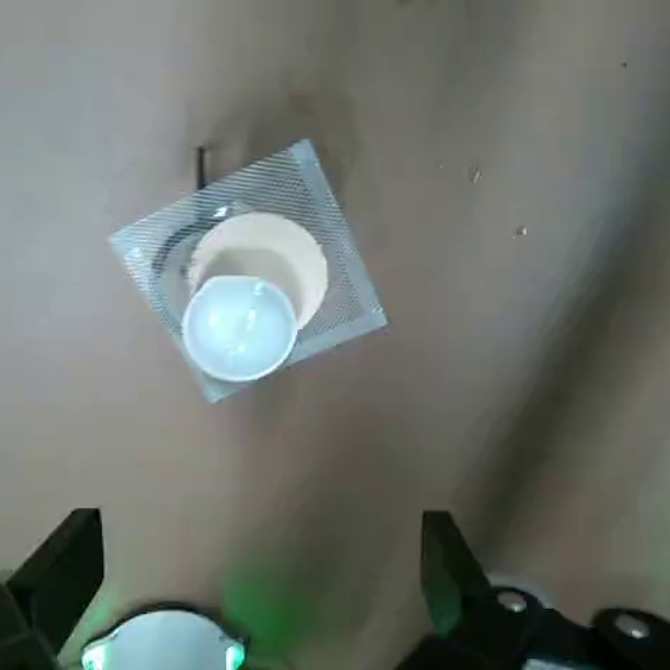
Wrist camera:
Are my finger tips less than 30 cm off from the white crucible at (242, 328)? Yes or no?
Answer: Yes.
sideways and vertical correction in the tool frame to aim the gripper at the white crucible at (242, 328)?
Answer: Left by 2.5 cm and up by 3.8 cm.
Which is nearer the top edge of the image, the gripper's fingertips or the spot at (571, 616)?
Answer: The gripper's fingertips.
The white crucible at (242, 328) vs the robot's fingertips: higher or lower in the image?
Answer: Higher.
